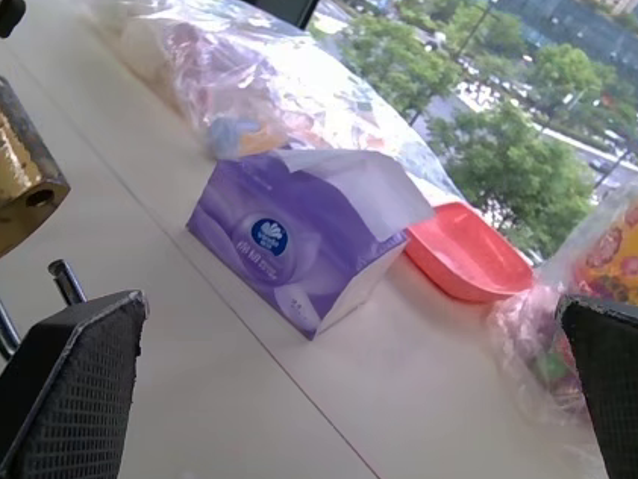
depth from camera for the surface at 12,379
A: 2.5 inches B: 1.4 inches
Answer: A
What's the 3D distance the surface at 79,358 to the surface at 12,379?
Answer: 0.3 inches
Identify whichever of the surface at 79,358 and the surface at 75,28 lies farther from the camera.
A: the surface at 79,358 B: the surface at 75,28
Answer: B
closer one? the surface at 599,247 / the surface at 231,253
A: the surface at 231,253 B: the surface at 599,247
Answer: A
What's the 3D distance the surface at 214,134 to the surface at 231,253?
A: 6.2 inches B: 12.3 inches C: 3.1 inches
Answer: A
